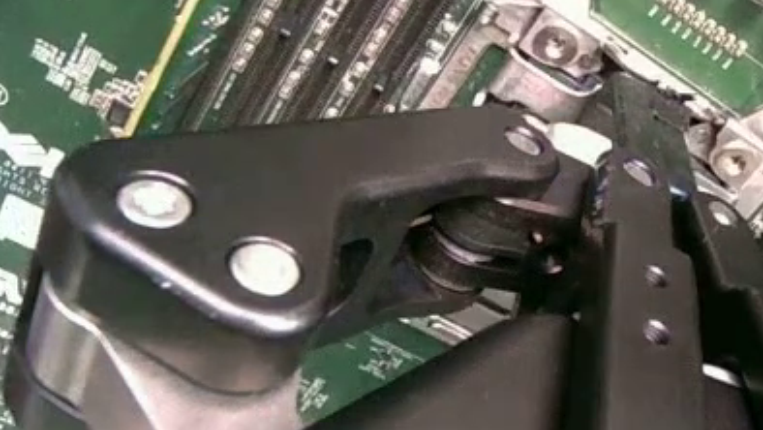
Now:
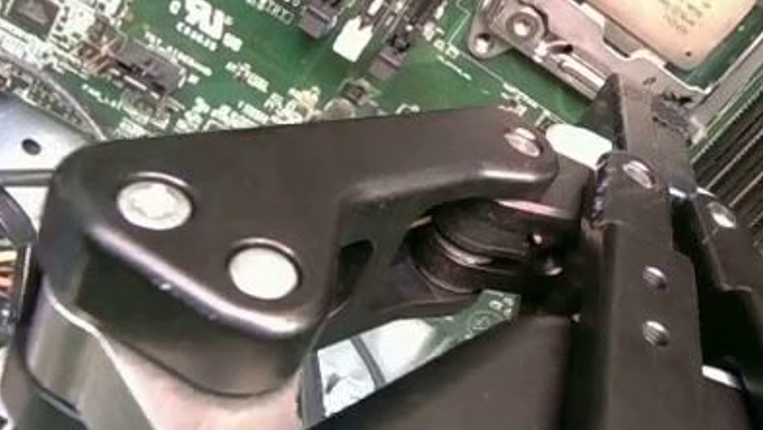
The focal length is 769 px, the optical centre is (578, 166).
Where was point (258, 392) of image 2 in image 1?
on the gripper
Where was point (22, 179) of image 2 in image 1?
out of view
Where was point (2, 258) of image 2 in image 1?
out of view
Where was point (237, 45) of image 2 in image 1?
hidden
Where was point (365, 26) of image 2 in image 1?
hidden
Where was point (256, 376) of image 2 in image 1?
on the gripper
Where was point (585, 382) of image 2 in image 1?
on the gripper
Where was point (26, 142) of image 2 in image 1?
out of view
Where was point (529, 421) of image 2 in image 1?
on the gripper
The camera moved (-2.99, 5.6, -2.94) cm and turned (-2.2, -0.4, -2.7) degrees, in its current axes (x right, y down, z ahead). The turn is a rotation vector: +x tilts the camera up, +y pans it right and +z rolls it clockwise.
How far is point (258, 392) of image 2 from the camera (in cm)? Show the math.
In image 1: it moves with the camera, so can't triangulate
Depth ~ 7.0 cm
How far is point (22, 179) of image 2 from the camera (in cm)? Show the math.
In image 1: out of view, so can't triangulate
Depth ~ 21.2 cm
